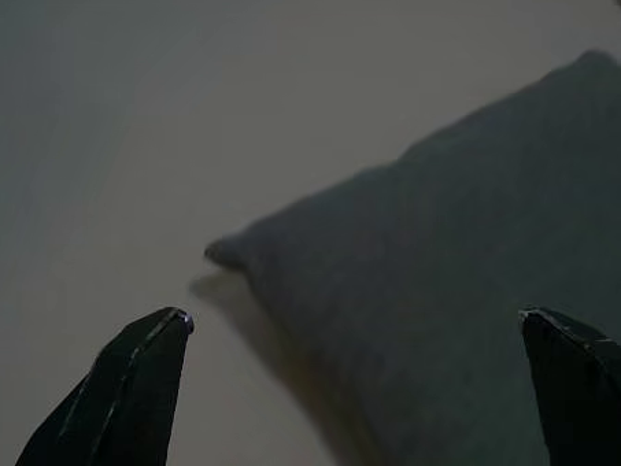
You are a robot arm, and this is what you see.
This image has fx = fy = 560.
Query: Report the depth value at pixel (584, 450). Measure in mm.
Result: It's 84 mm away.
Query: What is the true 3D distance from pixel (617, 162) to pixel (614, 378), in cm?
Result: 32.1 cm
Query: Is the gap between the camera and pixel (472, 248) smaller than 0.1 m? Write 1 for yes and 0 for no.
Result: 0
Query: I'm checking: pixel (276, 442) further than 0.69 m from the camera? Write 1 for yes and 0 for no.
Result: 0
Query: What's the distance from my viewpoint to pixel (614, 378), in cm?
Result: It's 7.9 cm away.
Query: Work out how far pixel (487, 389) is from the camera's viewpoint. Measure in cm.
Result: About 26.0 cm.
